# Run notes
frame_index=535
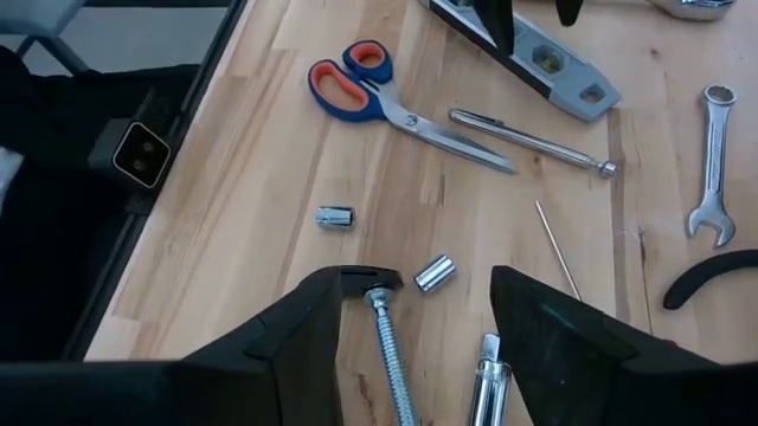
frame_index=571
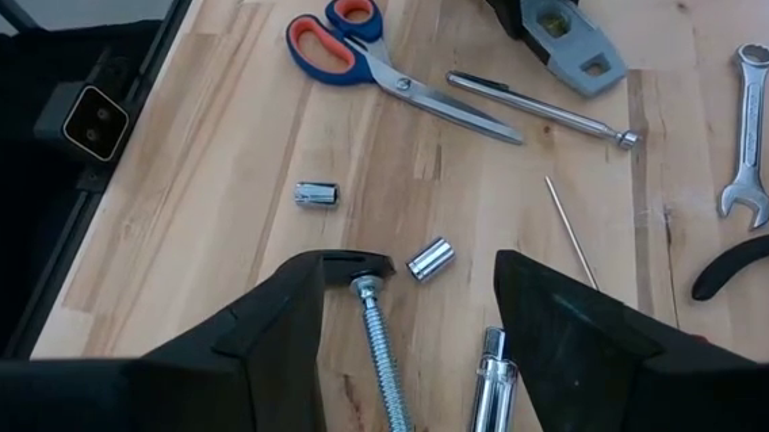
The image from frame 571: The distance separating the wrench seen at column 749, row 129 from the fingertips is 0.277 m.
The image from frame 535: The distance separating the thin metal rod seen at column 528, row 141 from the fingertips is 0.220 m.
